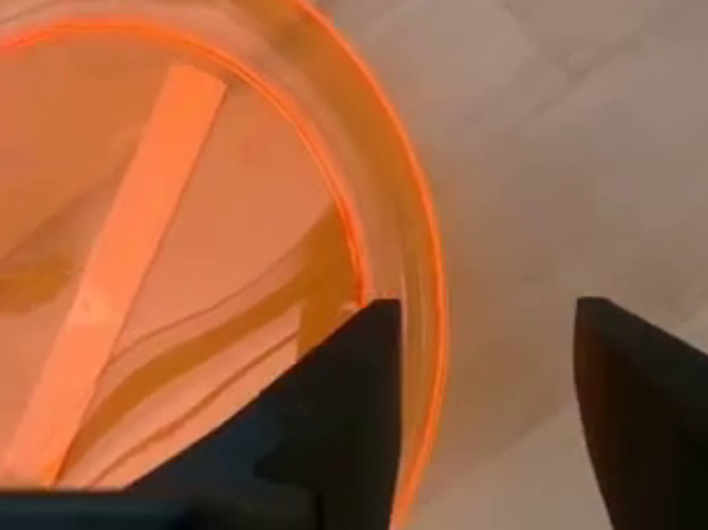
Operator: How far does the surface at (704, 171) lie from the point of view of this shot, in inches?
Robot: 5.0 inches
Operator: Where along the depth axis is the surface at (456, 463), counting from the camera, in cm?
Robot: 13.7 centimeters
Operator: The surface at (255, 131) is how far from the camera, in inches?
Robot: 5.7 inches
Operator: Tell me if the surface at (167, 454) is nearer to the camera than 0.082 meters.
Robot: Nope
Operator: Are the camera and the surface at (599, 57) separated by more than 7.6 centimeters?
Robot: Yep
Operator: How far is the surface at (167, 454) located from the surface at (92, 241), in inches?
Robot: 1.7 inches
